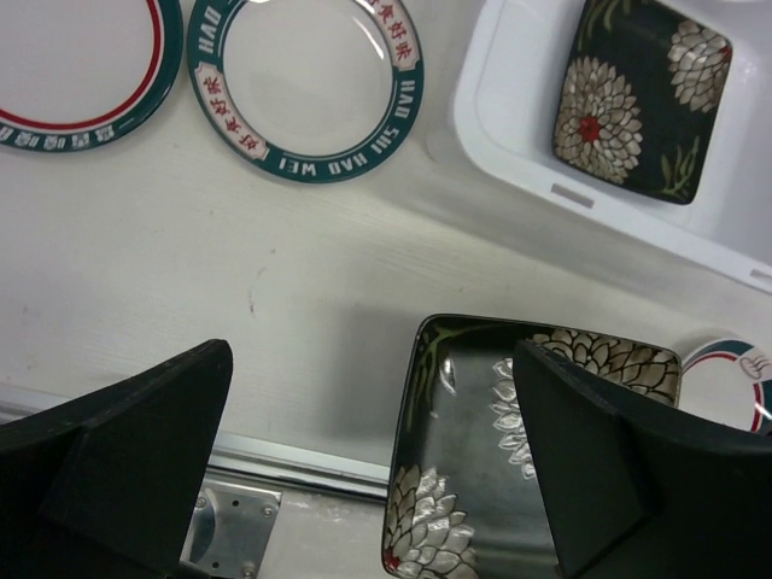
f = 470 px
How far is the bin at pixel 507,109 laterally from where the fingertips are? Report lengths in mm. right 123
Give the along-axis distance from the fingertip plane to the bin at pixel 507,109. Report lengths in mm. 354
